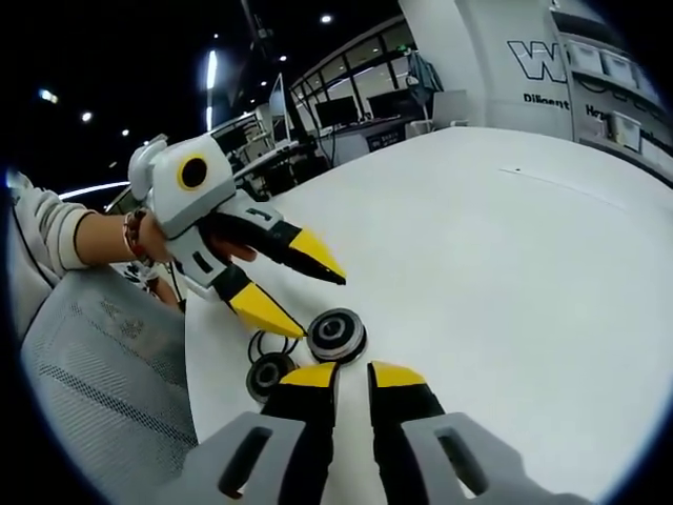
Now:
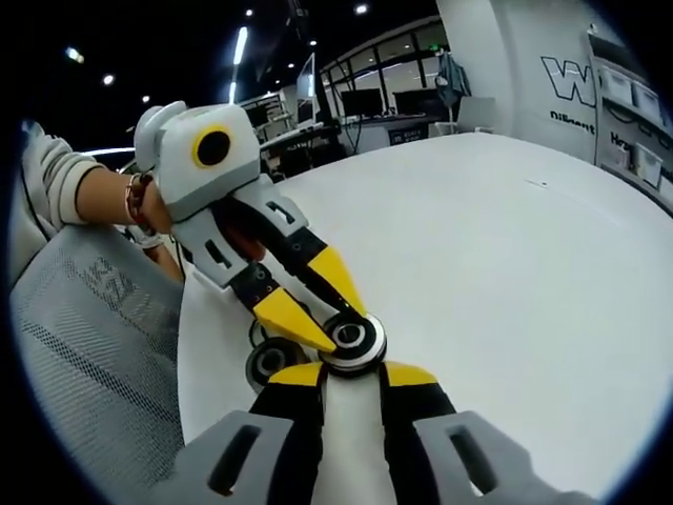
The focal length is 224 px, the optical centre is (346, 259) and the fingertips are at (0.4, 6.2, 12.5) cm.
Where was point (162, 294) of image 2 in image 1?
[166, 326]
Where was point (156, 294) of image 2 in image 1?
[160, 327]
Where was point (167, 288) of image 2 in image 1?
[170, 320]
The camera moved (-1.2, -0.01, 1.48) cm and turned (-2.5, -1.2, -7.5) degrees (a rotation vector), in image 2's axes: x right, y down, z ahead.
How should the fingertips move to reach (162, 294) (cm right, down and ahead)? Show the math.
In image 1: (166, 326)
Lens distortion: too large to triangulate
Depth by eye ≈ 21.2 cm
Right of the camera ≈ -23.5 cm
Down from the camera ≈ 4.5 cm
From the fingertips = (right, down, depth) − fingertips = (-23.5, 4.5, 21.2) − (0.4, 6.2, 12.5) = (-23.9, -1.7, 8.7) cm
Between the fingers? no
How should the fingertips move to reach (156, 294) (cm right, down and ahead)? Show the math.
In image 1: (160, 327)
Lens distortion: too large to triangulate
Depth by eye ≈ 20.2 cm
Right of the camera ≈ -23.8 cm
Down from the camera ≈ 4.4 cm
From the fingertips = (right, down, depth) − fingertips = (-23.8, 4.4, 20.2) − (0.4, 6.2, 12.5) = (-24.2, -1.8, 7.7) cm
Between the fingers? no
